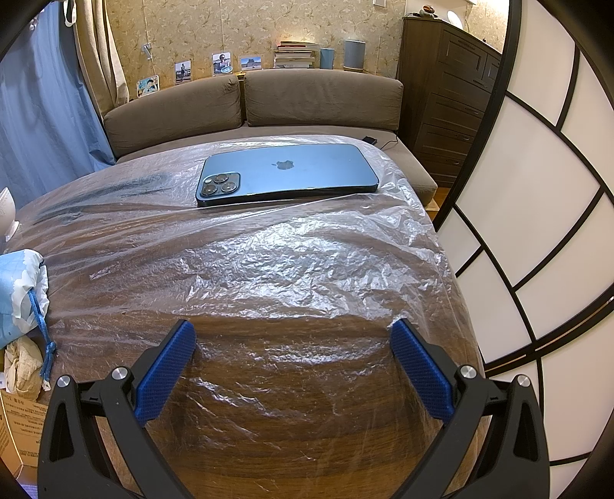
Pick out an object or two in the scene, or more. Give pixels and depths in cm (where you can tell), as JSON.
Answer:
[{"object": "blue phone", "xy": [286, 177], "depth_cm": 17.3}, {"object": "crumpled beige paper wad", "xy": [23, 365]}, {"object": "light blue bag", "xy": [19, 292]}]

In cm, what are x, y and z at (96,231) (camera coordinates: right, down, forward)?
(-17.7, -2.4, 15.3)

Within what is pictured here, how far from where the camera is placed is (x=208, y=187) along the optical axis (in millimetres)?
167

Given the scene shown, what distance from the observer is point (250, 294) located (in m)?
0.12

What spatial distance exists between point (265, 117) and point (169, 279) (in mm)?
1329

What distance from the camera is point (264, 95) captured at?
1.08 m

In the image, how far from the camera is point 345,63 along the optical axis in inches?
44.01

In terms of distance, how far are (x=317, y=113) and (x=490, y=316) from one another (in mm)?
1323

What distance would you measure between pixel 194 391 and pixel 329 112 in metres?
1.41

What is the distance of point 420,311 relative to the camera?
0.380ft

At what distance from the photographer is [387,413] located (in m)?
0.09

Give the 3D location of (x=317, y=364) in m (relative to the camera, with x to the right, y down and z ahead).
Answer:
(0.010, 0.049, 0.102)

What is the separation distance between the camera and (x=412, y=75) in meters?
1.01

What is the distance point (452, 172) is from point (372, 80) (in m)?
0.88

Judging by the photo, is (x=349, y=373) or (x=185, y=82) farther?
(x=185, y=82)

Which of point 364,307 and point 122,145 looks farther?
point 122,145

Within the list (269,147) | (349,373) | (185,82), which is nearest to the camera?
(349,373)

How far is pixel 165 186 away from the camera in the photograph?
0.18 meters
